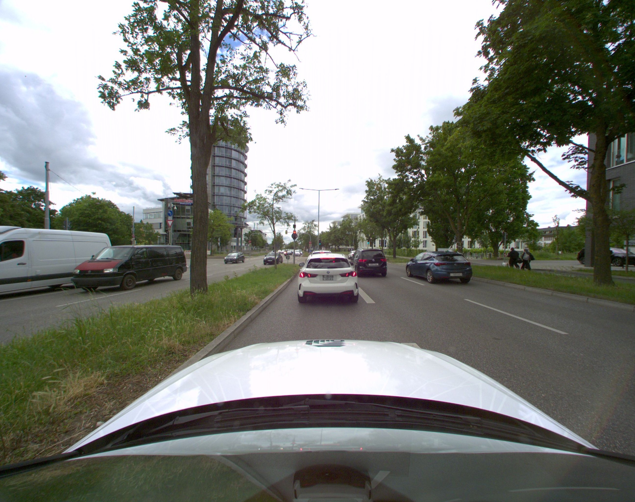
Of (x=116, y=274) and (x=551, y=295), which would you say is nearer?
(x=551, y=295)

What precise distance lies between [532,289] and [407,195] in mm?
12823

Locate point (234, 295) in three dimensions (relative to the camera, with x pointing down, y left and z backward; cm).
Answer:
(127, 246, -670)

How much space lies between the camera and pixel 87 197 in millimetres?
51647

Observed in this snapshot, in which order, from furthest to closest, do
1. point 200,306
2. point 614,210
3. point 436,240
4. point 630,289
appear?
point 436,240, point 614,210, point 630,289, point 200,306

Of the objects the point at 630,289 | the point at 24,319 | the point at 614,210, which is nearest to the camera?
the point at 24,319

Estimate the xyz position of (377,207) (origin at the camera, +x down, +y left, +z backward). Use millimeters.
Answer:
(-5312, -7054, -30187)

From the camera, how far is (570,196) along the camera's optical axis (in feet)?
28.0

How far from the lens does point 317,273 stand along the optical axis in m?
6.58

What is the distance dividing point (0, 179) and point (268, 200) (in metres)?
26.4

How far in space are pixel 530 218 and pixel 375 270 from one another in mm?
29969

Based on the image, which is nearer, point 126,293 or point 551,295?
point 551,295

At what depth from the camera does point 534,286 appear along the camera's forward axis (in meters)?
8.45

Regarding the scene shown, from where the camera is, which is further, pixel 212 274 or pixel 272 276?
pixel 212 274

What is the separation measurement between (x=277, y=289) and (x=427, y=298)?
5039 millimetres

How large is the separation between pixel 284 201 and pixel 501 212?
2699cm

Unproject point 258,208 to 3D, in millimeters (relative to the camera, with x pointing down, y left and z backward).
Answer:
(-2461, 3847, -14337)

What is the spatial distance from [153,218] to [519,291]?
3667 inches

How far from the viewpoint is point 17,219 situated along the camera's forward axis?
44927 millimetres

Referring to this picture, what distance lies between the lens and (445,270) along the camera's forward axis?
985 cm

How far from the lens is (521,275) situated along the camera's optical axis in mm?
11282

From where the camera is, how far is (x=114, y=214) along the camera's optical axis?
180 feet

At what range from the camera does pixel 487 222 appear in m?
32.5
